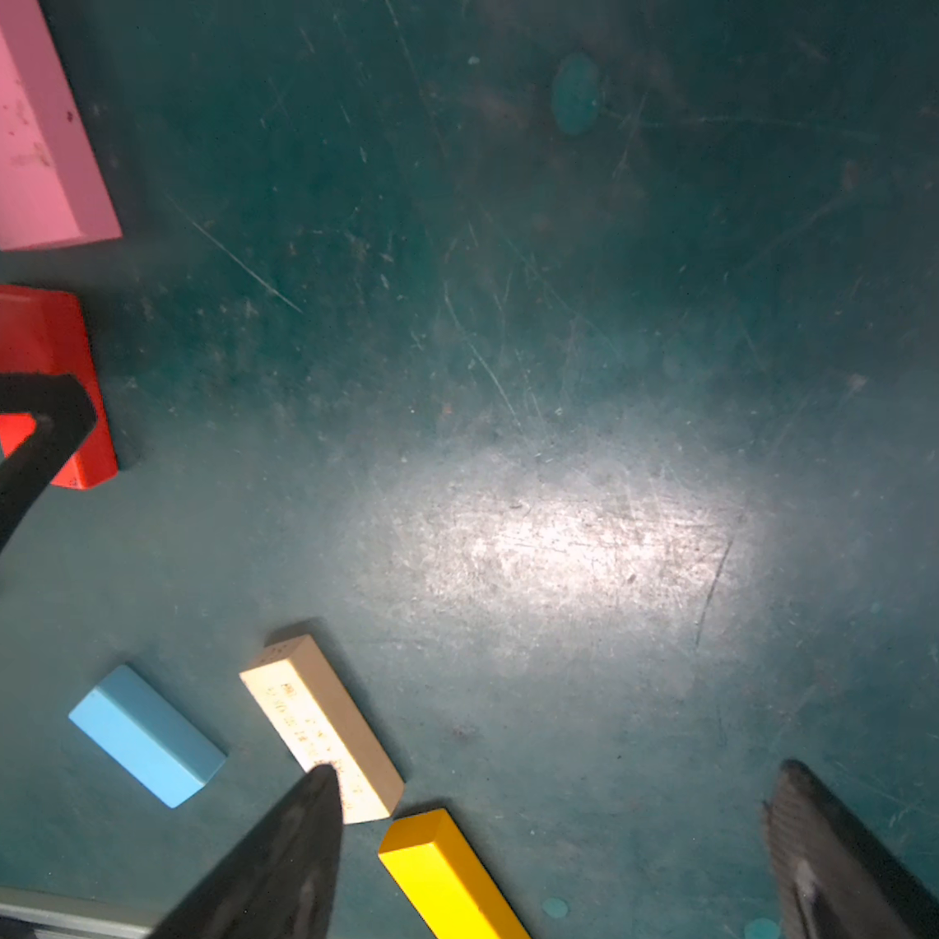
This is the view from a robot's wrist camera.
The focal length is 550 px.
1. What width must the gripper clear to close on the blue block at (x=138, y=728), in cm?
approx. 3.2 cm
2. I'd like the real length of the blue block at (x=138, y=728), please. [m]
approx. 0.058 m
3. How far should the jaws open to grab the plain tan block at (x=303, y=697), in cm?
approx. 3.0 cm
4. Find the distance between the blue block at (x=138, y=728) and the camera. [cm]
approx. 23.0 cm
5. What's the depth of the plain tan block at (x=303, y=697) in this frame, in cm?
approx. 20.5 cm
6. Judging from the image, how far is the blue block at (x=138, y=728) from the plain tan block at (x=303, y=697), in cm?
approx. 8.6 cm
